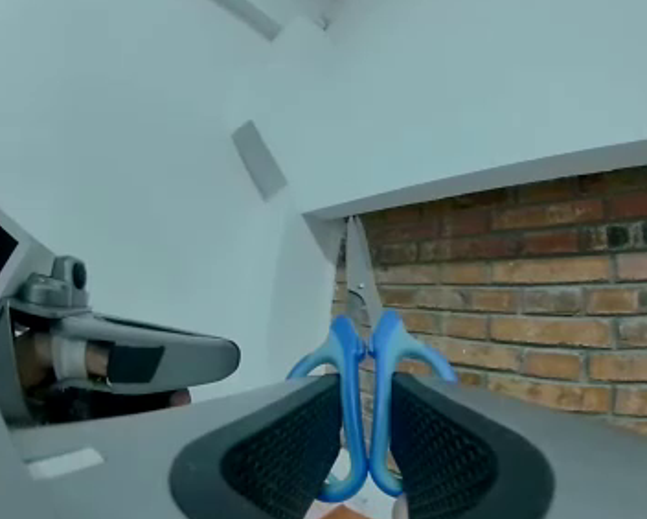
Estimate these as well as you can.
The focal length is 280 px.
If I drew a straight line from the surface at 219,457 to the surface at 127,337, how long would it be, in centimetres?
roughly 10.0 cm
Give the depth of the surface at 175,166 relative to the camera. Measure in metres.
0.741 m, roughly.
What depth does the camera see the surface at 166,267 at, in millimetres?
719 mm, roughly.
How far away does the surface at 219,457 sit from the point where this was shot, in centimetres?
About 5.6 cm.
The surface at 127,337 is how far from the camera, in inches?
4.9 in.
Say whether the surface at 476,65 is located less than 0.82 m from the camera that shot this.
Yes
